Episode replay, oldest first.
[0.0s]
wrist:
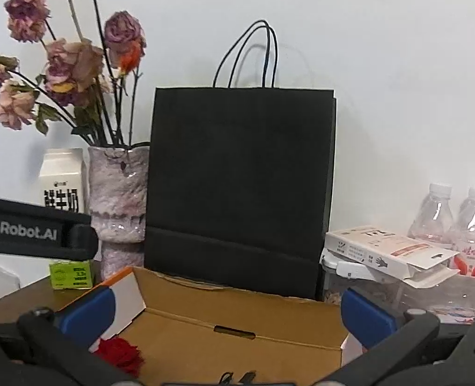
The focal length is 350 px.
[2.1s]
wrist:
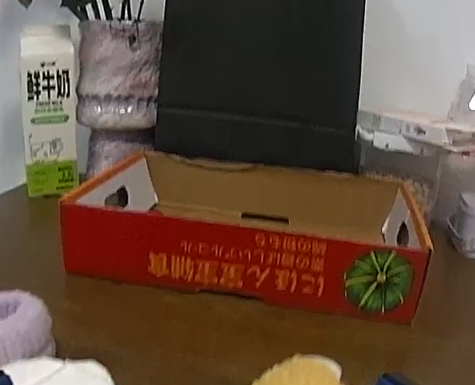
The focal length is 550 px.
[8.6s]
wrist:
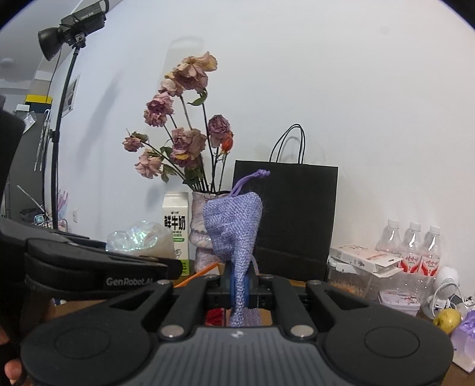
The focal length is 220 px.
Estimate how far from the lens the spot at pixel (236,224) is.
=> 13.8 centimeters.
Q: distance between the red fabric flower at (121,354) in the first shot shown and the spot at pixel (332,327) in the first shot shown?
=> 26.0 centimeters.
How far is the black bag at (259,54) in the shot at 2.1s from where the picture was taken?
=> 65.4 centimeters.
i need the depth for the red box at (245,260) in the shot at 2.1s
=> 46.0 centimeters.
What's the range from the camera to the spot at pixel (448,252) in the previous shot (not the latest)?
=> 63.2 centimeters.
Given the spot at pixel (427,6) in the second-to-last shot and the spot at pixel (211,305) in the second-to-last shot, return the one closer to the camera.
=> The spot at pixel (211,305) in the second-to-last shot.
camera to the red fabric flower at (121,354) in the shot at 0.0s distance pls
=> 34.1 centimeters.
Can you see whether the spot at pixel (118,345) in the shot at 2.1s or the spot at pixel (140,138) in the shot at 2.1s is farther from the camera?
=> The spot at pixel (140,138) in the shot at 2.1s.
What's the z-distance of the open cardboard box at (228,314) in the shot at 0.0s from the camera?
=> 44.8 centimeters.
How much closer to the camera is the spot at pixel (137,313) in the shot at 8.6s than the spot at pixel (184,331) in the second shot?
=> 35.4 centimeters.
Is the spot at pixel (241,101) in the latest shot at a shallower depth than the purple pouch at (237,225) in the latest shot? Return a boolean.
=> False
